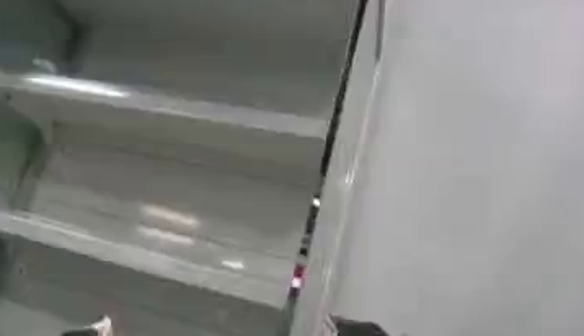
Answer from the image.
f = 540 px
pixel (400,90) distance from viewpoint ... 1.63 m
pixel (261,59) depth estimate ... 1.58 m
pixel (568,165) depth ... 1.55 m
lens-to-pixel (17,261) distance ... 1.48 m
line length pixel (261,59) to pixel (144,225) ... 0.58 m
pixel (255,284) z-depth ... 1.02 m
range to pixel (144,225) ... 1.48 m
